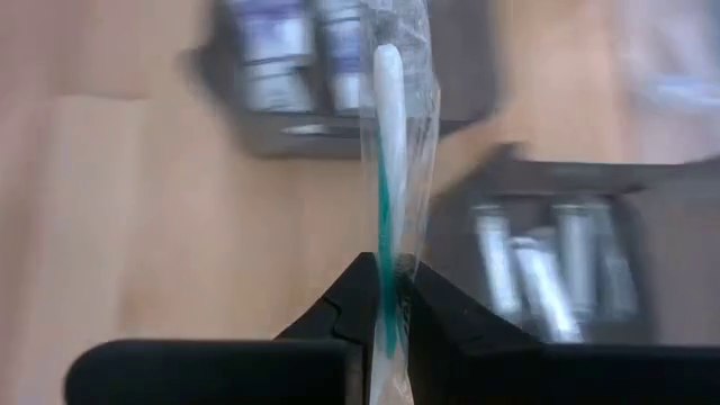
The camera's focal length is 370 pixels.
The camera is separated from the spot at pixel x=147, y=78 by 21.0 centimetres.
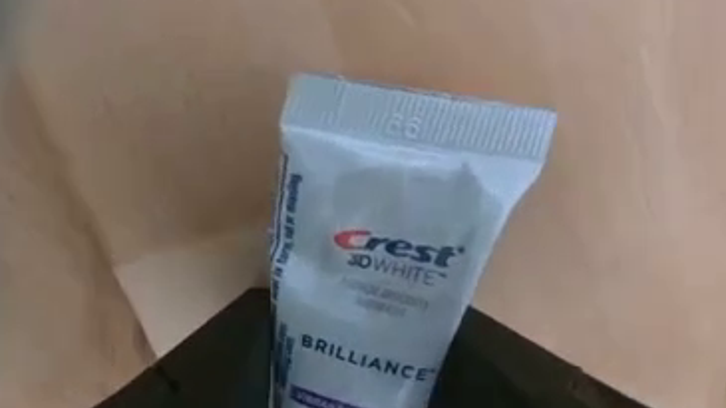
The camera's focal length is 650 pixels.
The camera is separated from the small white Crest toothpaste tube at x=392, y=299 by 8.8 centimetres.
